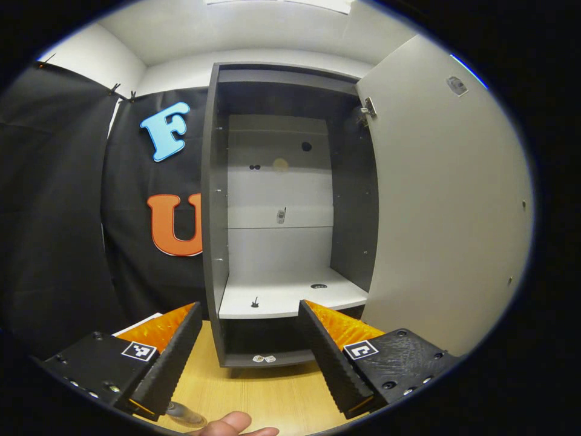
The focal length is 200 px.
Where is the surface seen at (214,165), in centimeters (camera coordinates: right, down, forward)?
(-13.6, -11.2, 32.3)

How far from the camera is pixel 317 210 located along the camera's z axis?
603 mm

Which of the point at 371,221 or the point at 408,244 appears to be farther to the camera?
the point at 371,221

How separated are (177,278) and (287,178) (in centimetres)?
61.8

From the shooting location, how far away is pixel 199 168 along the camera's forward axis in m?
0.705

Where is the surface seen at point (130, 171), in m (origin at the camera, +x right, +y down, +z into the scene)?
(-0.695, -0.248, 0.618)

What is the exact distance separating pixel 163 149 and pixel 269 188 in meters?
0.550

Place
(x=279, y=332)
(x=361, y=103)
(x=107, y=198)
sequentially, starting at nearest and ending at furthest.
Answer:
(x=361, y=103) → (x=279, y=332) → (x=107, y=198)

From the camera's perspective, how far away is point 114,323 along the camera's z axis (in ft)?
1.586

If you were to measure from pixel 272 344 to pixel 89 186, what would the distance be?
3.178ft

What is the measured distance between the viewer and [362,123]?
396 mm

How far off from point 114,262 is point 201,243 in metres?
0.460

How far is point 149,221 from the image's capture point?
2.094 ft

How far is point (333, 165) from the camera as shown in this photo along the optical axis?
0.602 metres

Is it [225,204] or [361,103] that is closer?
[361,103]

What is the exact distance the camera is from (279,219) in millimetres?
577

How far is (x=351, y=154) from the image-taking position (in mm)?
485

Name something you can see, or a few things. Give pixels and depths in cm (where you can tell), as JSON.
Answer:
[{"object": "wooden bench", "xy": [255, 393]}, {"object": "cabinet", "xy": [285, 212], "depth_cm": 58.2}, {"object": "pale shelf", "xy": [285, 297], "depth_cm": 40.2}]
